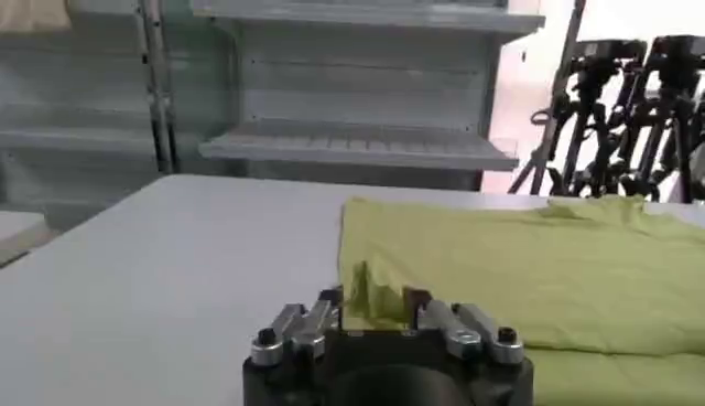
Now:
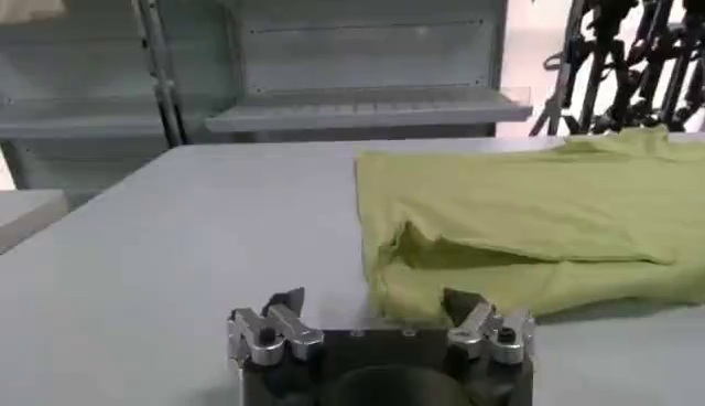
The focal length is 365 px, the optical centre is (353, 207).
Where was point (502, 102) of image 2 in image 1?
[491, 151]
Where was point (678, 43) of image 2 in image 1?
[653, 111]
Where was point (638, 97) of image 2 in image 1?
[617, 157]
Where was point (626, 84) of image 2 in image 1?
[606, 145]
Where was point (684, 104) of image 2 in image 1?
[659, 166]
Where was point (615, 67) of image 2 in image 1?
[596, 129]
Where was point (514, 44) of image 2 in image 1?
[504, 96]
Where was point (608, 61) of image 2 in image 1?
[590, 122]
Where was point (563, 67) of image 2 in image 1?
[549, 123]
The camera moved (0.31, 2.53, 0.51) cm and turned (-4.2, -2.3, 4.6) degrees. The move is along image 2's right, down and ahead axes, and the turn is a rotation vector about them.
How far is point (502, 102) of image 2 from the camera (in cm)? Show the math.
Same point in image 1: (491, 151)
Lens distortion: small
Without the rotation = (491, 151) rotated by (4.2, 2.3, -4.6) degrees = (504, 110)
Disparity in y = 110 - 102 = 8 px, too small to triangulate
Depth by eye ~ 105.5 cm
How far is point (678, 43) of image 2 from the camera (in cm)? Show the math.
Same point in image 1: (653, 111)
Lens distortion: small
Without the rotation = (653, 111) rotated by (4.2, 2.3, -4.6) degrees = (676, 52)
Disparity in y = 52 - 43 = 9 px, too small to triangulate
Depth by eye ~ 103.6 cm
